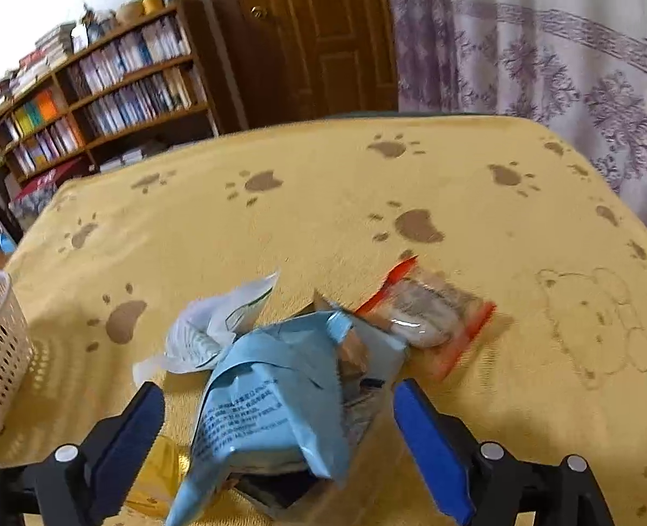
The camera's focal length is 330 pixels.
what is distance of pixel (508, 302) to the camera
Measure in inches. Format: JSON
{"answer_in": 8}
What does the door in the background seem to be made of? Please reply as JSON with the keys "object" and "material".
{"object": "door", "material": "wood"}
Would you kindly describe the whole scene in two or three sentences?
Several crumpled wrappers and packets, including a light blue one and a clear and red one, lie on a surface covered with a yellow cloth patterned with brown paw prints. The two jaws of a gripper reach in from the bottom of the view. Behind are a bookcase full of books, a brown door and a pale curtain with a purplish tree-like pattern.
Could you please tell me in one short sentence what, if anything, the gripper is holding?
The gripper's jaws are open and don't appear to be holding anything.
